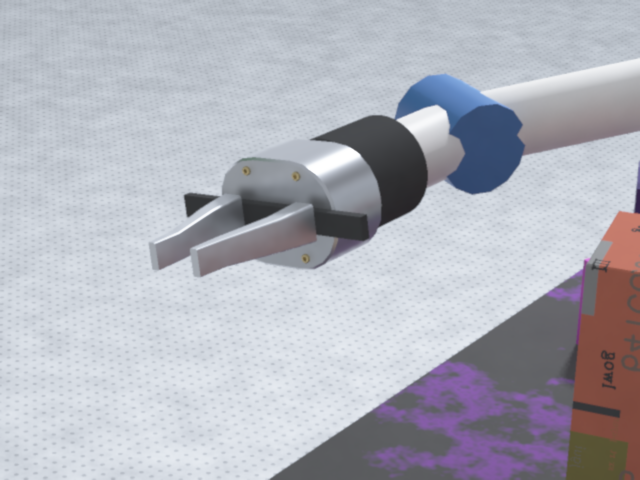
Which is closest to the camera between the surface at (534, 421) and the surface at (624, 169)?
the surface at (534, 421)
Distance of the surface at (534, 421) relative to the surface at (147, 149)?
8.1 ft
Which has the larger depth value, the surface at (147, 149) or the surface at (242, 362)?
the surface at (147, 149)
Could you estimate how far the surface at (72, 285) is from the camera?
9.5 ft
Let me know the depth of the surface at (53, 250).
9.9 ft
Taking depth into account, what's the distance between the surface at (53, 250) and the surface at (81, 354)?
1.3 ft
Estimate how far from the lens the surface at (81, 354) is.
8.7 ft
